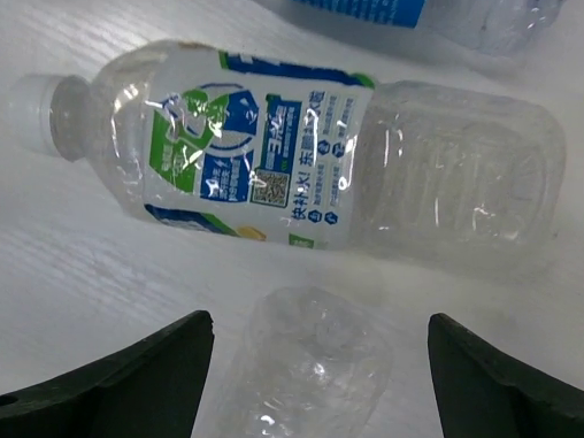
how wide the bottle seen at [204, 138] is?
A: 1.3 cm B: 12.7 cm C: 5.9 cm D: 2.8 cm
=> C
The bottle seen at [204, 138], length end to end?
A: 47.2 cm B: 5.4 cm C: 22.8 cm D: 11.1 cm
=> C
